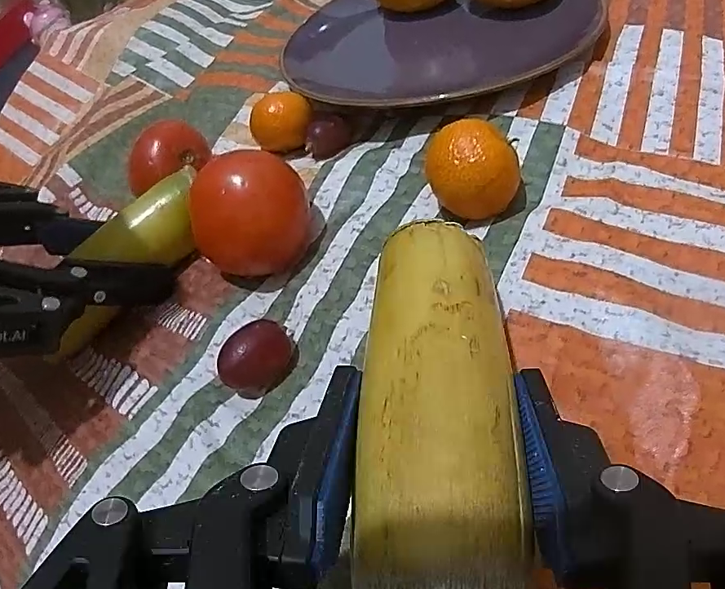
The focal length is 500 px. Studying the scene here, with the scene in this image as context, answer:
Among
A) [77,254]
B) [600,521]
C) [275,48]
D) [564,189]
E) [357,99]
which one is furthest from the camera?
[275,48]

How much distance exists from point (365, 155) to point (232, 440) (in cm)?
13.7

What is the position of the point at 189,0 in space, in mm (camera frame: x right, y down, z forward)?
(-179, -279, 411)

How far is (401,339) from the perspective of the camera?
0.357 ft

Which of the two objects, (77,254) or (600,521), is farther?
(77,254)

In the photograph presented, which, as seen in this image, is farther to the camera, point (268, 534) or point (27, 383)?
point (27, 383)

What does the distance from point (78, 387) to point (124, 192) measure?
130mm

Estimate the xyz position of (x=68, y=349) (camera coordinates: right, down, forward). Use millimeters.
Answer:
(-131, 26, 194)

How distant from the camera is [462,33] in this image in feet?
0.86

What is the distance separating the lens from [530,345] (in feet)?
0.49

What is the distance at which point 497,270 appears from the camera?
168 mm

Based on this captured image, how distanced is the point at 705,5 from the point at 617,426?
0.867 ft

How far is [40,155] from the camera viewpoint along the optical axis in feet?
1.20

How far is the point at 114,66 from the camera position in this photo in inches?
15.16

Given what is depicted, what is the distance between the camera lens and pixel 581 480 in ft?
0.25

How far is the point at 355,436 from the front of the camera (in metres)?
0.10

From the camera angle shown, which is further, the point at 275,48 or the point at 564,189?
the point at 275,48

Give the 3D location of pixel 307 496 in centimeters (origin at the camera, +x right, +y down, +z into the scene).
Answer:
(-1.0, 3.3, 7.8)

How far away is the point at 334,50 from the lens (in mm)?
282

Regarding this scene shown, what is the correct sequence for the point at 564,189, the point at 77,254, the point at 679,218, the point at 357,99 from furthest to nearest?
the point at 357,99, the point at 77,254, the point at 564,189, the point at 679,218

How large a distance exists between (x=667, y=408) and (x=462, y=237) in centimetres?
8.0

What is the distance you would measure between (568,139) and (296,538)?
0.19 meters
